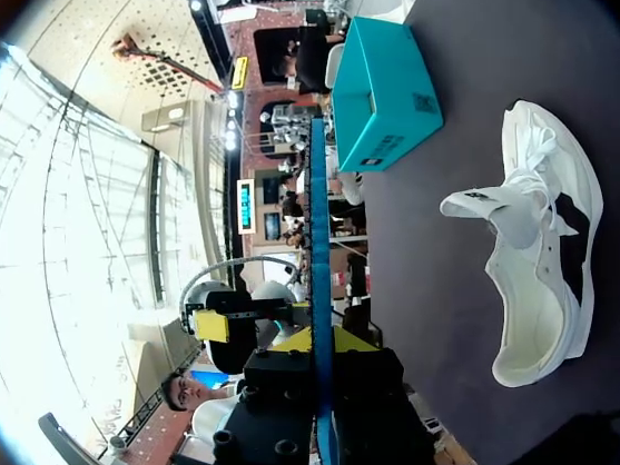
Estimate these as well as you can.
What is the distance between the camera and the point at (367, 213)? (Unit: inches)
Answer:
Roughly 35.5 inches.
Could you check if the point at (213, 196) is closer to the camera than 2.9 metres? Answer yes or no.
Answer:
No
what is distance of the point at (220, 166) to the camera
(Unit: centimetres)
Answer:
I'd say 670.1 centimetres.
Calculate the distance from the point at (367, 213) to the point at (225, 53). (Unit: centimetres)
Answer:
Around 689.0 centimetres, point to point.
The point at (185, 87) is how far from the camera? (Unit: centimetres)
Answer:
Close to 493.2 centimetres.
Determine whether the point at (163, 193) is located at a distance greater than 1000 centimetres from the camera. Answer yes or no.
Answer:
No
